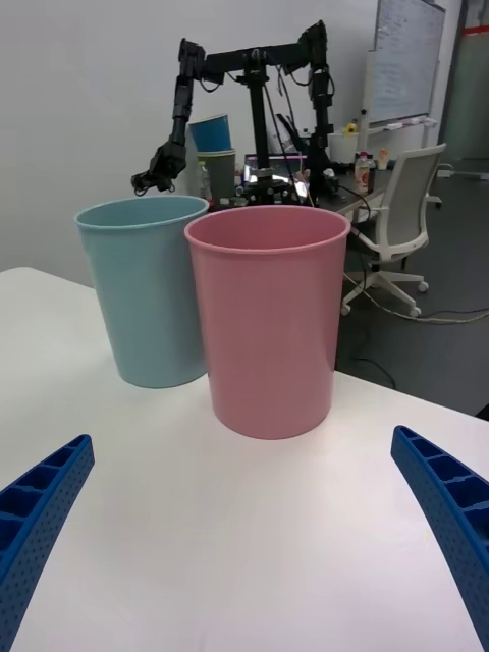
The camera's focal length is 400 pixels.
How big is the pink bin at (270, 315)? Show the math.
Actual size ≈ 26.4 cm
Edges: (263, 206), (300, 434)
Size in pixels = √((300 − 263)² + (434 − 206)²) = 231 px
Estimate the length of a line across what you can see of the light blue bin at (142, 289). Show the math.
Actual size ≈ 26.4 cm
Edges: (142, 197), (142, 386)
Size in pixels = 386 − 197 = 189 px
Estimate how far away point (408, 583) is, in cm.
30.6
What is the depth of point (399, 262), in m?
3.17
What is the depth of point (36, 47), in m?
1.37
